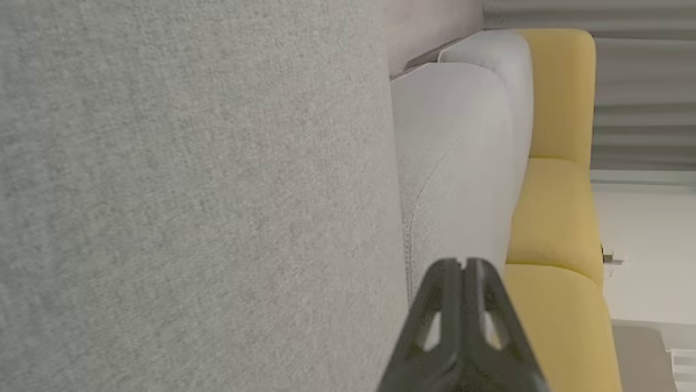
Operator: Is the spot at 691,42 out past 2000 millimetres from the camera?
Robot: yes
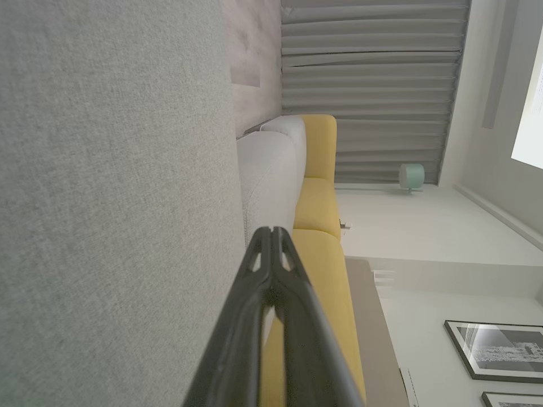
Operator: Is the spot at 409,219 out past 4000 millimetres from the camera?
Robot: no
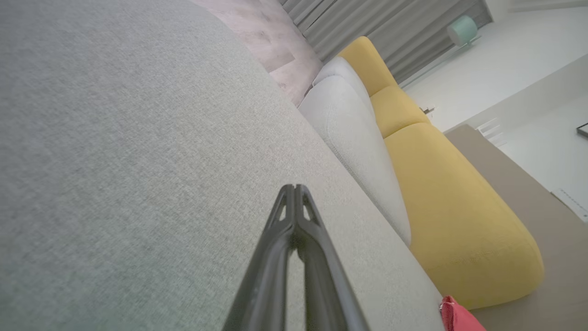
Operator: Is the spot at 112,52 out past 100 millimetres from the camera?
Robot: yes
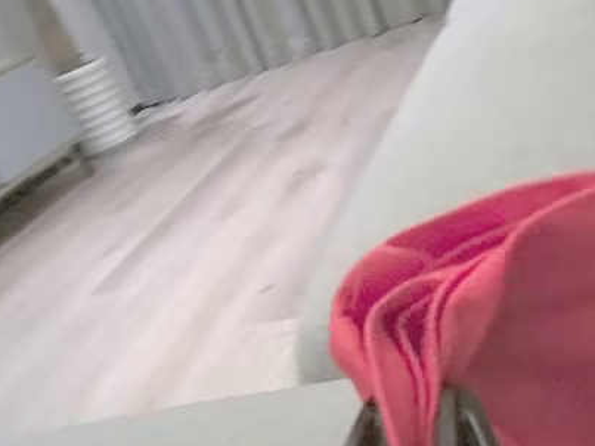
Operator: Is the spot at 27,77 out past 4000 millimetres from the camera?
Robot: no
